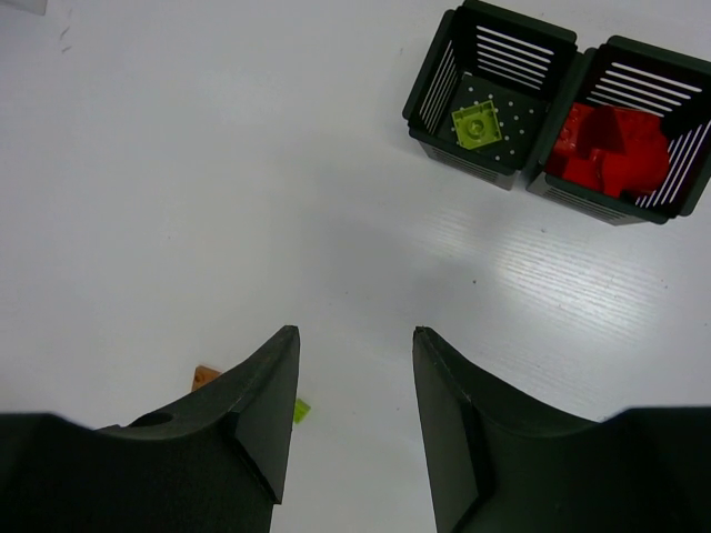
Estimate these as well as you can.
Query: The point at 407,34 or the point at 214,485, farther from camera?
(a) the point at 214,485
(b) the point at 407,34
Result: b
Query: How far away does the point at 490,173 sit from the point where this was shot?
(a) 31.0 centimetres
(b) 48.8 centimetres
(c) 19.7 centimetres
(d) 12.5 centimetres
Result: a
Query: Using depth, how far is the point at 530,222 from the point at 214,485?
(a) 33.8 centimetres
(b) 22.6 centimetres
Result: a
